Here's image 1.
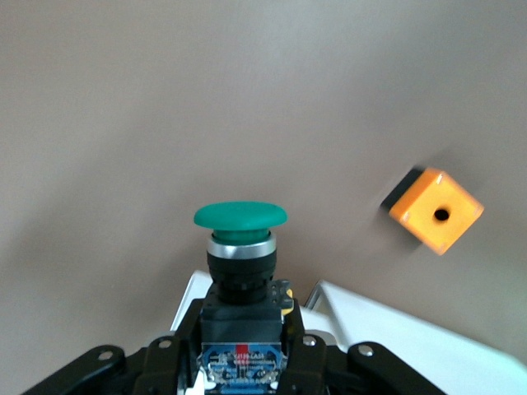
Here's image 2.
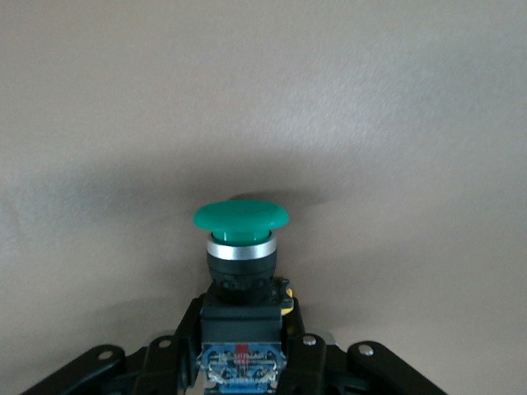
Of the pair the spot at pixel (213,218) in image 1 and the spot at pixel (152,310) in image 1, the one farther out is the spot at pixel (152,310) in image 1.
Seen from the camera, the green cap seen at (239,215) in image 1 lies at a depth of 137 mm.
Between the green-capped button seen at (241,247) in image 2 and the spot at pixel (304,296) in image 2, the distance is 50 mm.
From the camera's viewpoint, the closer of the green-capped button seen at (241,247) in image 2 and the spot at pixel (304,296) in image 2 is the green-capped button seen at (241,247) in image 2.
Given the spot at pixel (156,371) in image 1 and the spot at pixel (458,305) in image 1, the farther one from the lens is the spot at pixel (458,305) in image 1.
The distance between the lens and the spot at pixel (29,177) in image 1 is 410 mm.
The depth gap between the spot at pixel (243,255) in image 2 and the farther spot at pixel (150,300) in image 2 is 29 mm.
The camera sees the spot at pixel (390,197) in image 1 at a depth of 435 mm.
